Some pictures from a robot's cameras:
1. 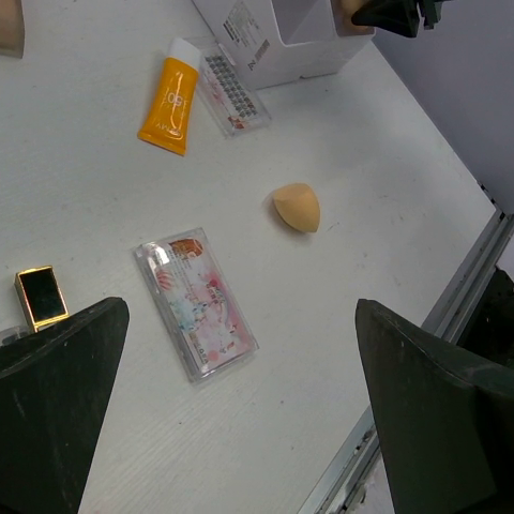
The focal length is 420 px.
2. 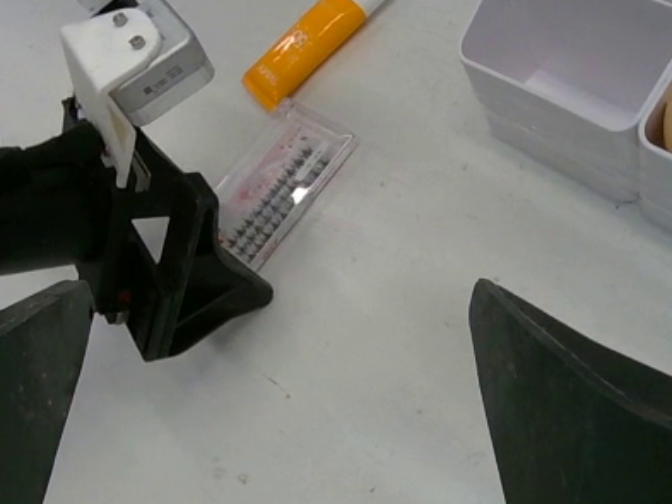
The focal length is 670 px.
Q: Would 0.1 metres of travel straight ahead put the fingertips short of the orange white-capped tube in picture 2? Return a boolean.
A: True
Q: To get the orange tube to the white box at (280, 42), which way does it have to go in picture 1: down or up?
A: up
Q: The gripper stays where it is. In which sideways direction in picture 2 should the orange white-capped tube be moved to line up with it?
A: left
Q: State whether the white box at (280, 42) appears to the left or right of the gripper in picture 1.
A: right
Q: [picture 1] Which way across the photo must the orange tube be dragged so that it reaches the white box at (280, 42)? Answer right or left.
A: right
